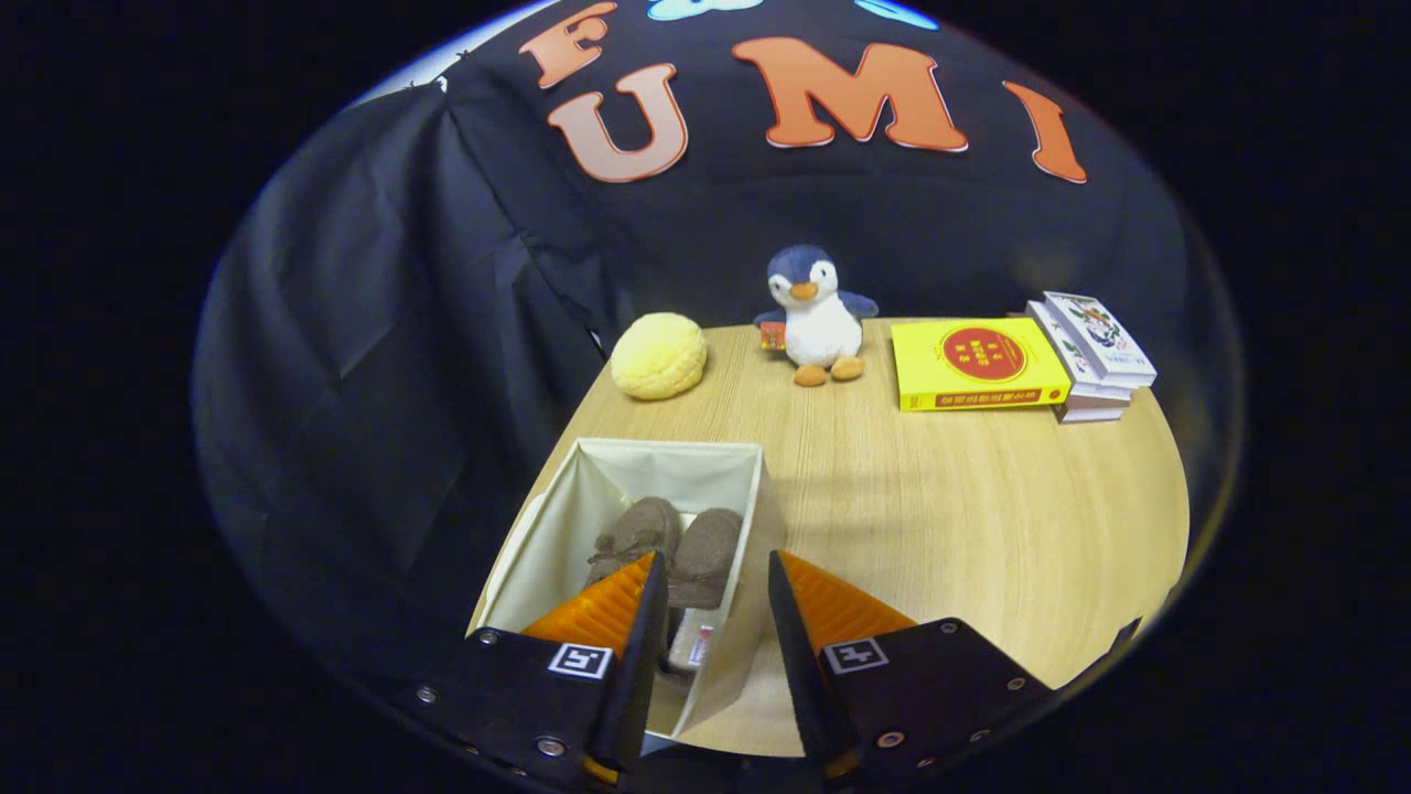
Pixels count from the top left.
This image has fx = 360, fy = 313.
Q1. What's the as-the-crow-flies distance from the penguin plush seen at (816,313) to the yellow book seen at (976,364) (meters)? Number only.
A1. 0.255

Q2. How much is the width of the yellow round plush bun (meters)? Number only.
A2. 0.152

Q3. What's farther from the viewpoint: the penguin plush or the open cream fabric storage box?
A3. penguin plush

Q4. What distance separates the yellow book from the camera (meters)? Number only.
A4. 0.421

